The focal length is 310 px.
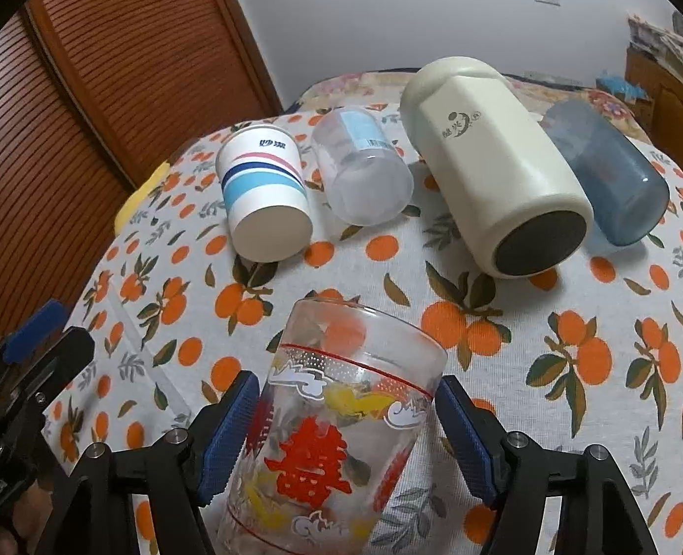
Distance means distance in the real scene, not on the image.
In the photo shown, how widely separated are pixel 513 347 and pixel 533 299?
0.032m

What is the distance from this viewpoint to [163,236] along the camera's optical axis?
0.881 ft

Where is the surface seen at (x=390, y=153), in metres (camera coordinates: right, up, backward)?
(0.028, 0.072, -0.166)

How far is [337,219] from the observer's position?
0.212 meters

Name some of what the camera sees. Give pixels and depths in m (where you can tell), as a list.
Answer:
- striped paper cup (264, 192): 0.166 m
- clear plastic cup (362, 172)
- cream tumbler (493, 167): 0.117 m
- clear glass cup (340, 429)
- blue-grey cup (607, 167)

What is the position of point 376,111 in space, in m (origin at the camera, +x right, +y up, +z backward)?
(0.039, 0.190, -0.310)

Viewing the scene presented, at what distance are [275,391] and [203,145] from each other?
417 millimetres

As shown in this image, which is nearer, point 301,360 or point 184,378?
point 301,360

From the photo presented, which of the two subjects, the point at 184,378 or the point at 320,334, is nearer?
the point at 320,334

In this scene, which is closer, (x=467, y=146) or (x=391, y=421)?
(x=391, y=421)

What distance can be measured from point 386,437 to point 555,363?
3.99 inches

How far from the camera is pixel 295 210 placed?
17.1 centimetres

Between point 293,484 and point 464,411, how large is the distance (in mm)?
57

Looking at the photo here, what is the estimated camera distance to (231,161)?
18.7 centimetres

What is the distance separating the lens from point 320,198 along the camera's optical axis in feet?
0.760

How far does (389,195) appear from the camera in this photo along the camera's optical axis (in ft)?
0.597

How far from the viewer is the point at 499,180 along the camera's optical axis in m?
0.113

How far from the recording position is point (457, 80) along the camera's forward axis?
0.473 feet
